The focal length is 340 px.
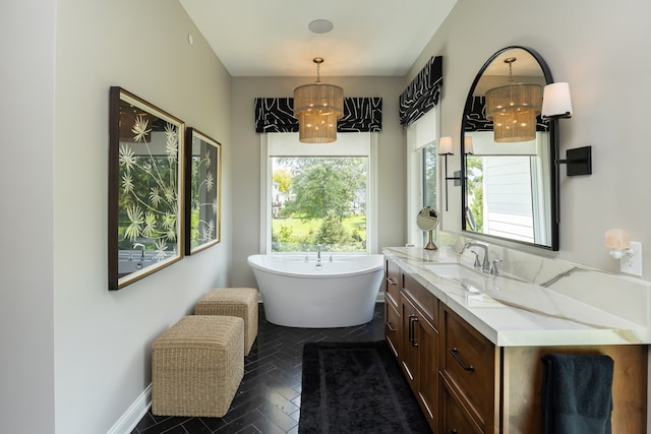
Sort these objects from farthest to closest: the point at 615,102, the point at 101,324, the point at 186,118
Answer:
the point at 186,118 > the point at 101,324 > the point at 615,102

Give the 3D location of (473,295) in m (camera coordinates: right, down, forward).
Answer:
(0.69, 0.36, 1.59)

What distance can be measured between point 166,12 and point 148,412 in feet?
9.04

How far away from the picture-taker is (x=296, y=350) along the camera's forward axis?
10.0 feet

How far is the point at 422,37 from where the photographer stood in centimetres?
333

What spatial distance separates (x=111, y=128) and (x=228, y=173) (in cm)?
241

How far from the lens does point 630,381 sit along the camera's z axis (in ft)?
3.94

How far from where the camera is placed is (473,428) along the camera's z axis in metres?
1.37

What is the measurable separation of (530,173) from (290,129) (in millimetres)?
2962

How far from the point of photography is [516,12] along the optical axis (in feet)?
6.57

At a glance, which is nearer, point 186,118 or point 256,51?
point 186,118

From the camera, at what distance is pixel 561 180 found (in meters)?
1.64

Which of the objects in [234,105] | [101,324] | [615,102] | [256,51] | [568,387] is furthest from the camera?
[234,105]

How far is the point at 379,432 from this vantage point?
1960mm

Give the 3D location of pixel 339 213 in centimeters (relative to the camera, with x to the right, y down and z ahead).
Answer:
(18, -4, 451)

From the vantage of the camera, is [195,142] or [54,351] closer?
[54,351]

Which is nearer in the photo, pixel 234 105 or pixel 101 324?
pixel 101 324

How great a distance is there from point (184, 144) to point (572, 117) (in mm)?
2583

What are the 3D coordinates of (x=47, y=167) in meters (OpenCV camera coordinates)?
(-1.16, -0.21, 1.43)

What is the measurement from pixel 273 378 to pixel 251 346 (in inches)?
22.9

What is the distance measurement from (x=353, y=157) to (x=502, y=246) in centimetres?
261

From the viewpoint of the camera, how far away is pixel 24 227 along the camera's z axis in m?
1.44

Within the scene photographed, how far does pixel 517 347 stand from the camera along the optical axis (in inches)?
46.6
